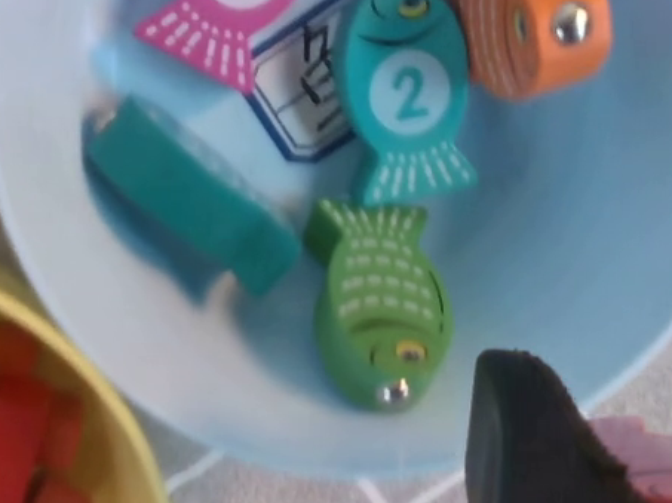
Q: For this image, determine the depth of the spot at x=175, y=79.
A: about 18.6cm
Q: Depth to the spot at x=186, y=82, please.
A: about 18.6cm
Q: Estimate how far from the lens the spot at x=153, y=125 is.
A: about 17.5cm
